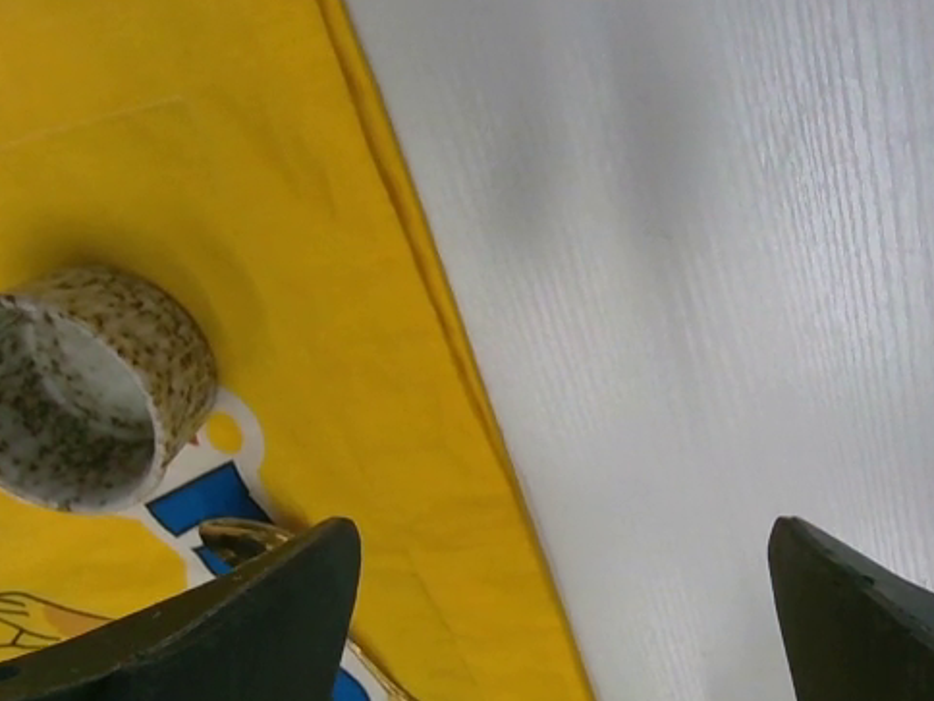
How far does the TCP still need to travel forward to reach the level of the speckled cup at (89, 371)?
9.2cm
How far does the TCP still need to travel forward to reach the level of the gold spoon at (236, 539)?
5.8cm
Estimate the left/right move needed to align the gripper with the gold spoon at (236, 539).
11.6cm to the left
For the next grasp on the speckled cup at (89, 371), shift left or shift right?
Left
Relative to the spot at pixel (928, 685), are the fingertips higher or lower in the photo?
Higher
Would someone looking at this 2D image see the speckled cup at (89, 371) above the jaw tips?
Yes
